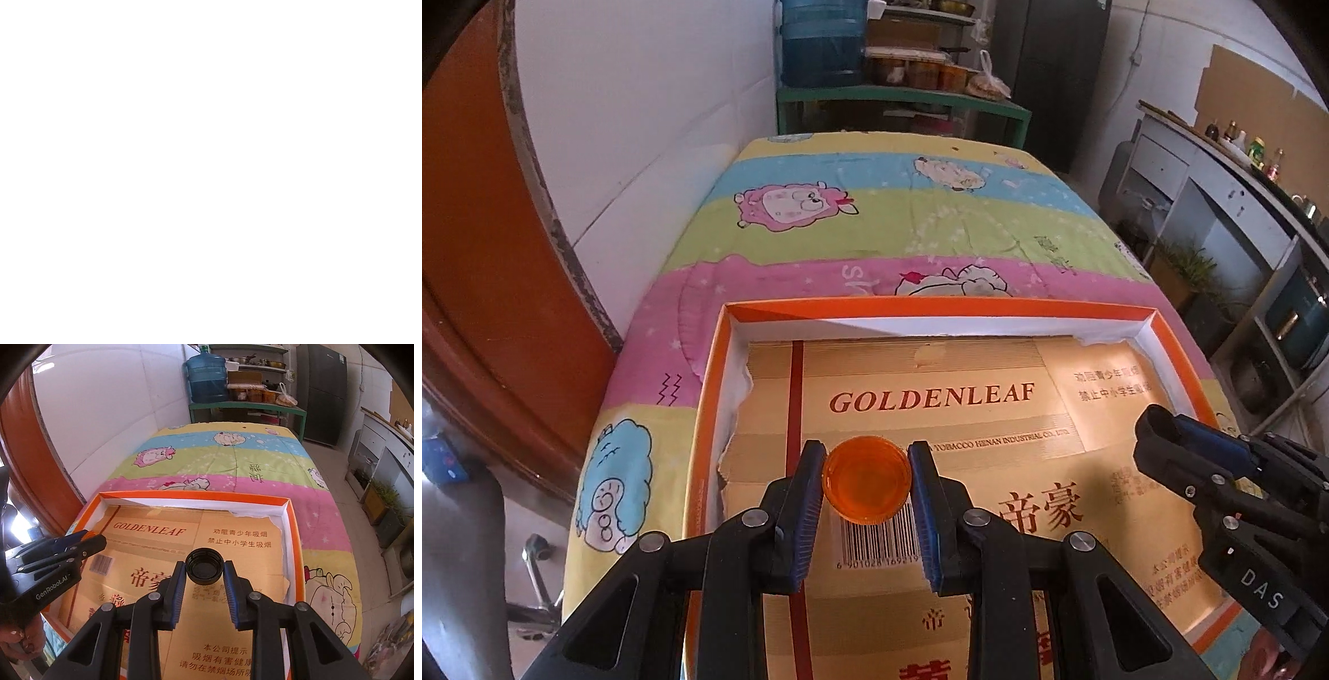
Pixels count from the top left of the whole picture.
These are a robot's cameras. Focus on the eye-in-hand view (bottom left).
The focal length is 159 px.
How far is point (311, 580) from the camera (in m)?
0.141
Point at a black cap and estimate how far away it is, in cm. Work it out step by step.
Location: (204, 568)
Edge pixels: (204, 547), (204, 585)
Apparent size = 585 − 547 = 38 px
Real size ≈ 3.0 cm
Depth = focal length × real size / apparent size = 159 × 3.0 / 38 = 12.6 cm
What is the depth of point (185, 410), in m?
0.806
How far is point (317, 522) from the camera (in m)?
0.189
